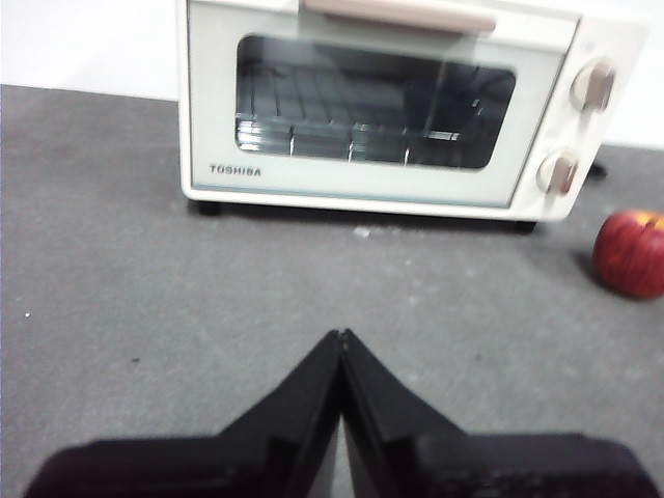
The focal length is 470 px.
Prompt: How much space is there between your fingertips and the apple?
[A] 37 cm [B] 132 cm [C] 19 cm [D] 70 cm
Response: [A]

